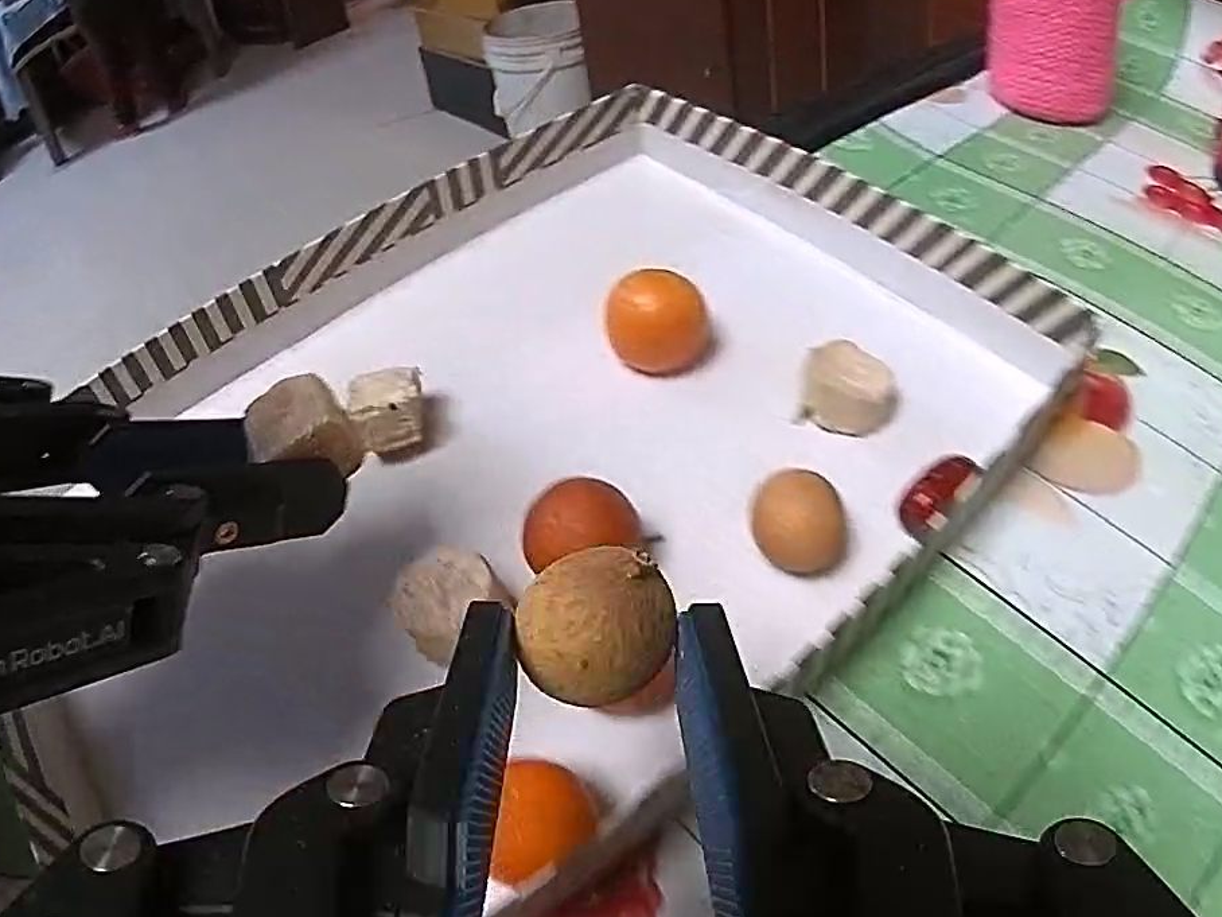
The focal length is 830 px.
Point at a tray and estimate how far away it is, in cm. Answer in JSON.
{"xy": [473, 280], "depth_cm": 31.9}
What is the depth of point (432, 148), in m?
2.21
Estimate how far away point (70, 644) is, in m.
0.10
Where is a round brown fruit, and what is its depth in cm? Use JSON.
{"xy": [592, 620], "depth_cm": 11.0}
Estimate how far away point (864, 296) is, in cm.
29.1
